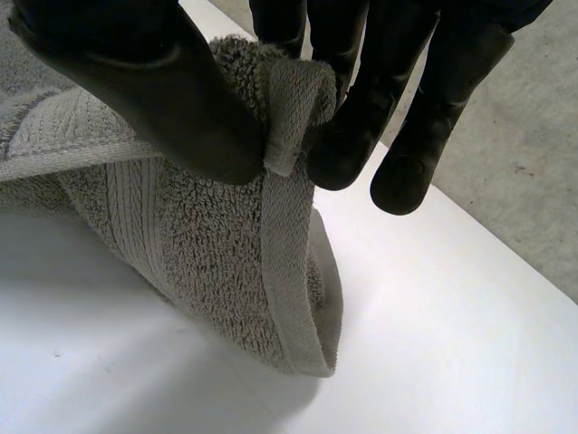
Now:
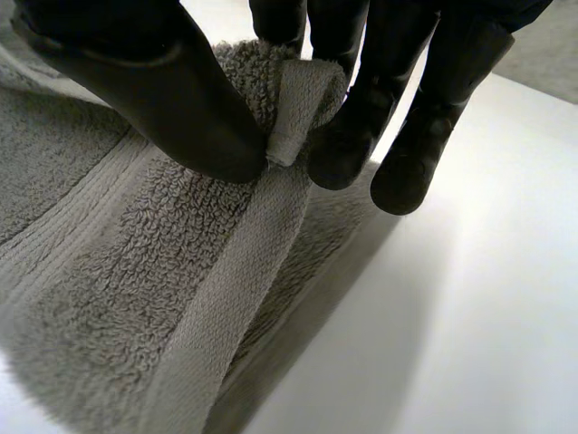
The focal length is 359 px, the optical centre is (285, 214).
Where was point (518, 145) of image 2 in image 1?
[464, 280]
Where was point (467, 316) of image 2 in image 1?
out of view
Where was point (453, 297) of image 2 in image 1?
[390, 417]
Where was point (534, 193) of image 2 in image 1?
[467, 330]
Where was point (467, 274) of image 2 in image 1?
[403, 398]
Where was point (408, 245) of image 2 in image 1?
[363, 360]
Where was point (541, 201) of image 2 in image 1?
[471, 339]
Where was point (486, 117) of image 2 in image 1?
[444, 247]
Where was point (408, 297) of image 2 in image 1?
[355, 410]
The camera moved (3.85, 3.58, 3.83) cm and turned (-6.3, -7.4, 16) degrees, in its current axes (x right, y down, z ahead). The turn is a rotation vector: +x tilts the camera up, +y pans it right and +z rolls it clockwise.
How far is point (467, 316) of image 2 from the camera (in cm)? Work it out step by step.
In image 1: out of view, so can't triangulate
Depth ≈ 19.7 cm
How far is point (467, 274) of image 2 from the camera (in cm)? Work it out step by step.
In image 1: (403, 398)
Lens distortion: small
Corrected for the turn = (403, 398) rotated by (6.3, 7.4, -16) degrees = (492, 315)
Shift in y = 315 - 274 = 41 px
Pixels from centre = 315 - 214 = 101 px
Depth = (focal length · move down - pixels from centre · move ahead) / shift = (359 · 3.58 - 101 · 3.83) / 41 = (1285.22 - 386.83) / 41 = 898.39 / 41 = 21.9 cm
